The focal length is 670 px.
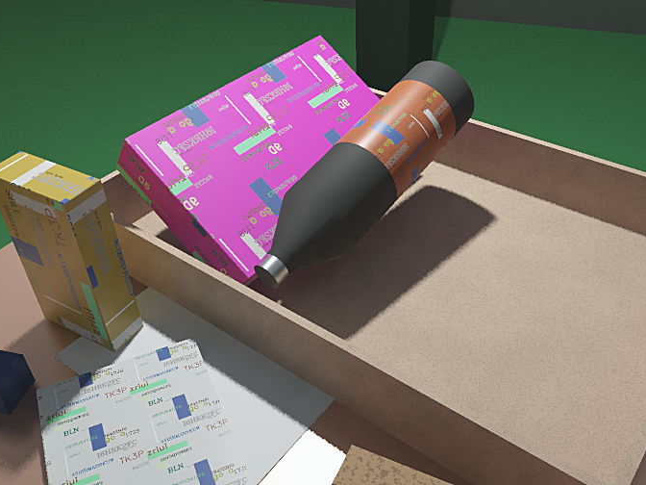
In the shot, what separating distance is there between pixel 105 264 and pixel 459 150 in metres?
0.474

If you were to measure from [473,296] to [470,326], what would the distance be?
1.70 inches

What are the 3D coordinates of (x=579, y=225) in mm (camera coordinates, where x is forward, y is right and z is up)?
(776, 298, 20)

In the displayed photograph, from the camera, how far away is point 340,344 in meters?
0.550

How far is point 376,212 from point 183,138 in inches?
8.54

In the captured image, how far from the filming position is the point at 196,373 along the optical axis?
612 mm

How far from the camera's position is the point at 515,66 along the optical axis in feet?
8.434

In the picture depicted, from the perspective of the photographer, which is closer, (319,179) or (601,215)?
(319,179)

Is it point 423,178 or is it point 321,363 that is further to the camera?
point 423,178

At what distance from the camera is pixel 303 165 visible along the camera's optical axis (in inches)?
29.52

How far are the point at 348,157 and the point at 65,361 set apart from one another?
33.8 centimetres

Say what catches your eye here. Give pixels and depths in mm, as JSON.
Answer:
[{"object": "box", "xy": [244, 153], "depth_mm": 723}, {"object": "bottle", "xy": [367, 170], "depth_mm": 655}]

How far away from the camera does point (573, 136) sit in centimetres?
215.7

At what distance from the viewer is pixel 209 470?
21.04 inches

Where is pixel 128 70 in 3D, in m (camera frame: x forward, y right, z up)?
(2.668, -0.777, 0.685)

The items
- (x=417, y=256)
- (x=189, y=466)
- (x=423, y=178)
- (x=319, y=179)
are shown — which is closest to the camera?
(x=189, y=466)

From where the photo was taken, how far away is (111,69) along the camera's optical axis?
268.1cm

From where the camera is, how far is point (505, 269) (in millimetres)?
721
